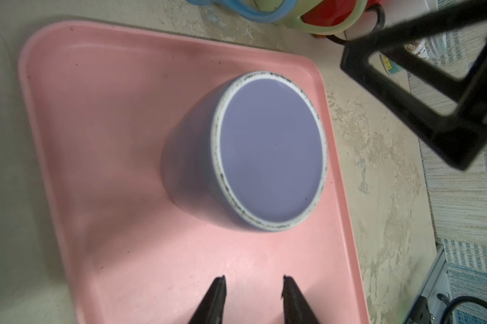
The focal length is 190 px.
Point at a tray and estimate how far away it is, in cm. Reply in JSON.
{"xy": [112, 145], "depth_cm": 12.6}
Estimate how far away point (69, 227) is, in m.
0.11
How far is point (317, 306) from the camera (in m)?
0.22
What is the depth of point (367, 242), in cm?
30.1
